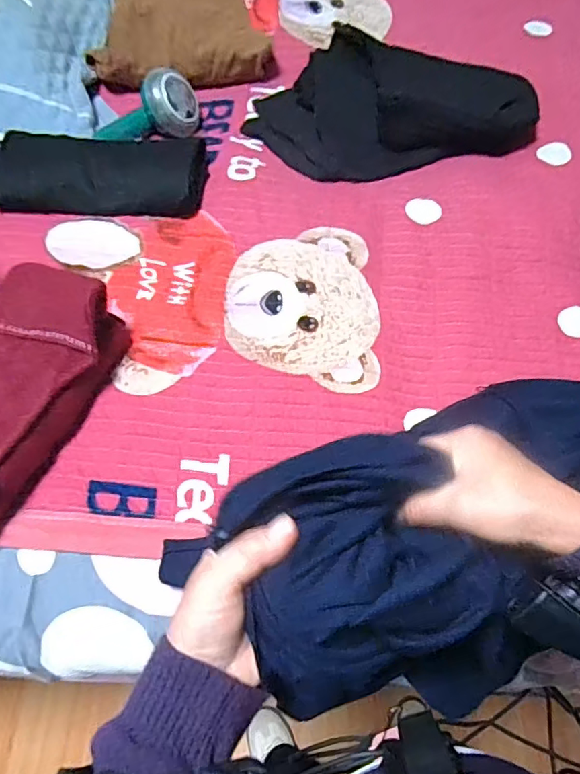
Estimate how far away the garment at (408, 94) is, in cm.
70.3
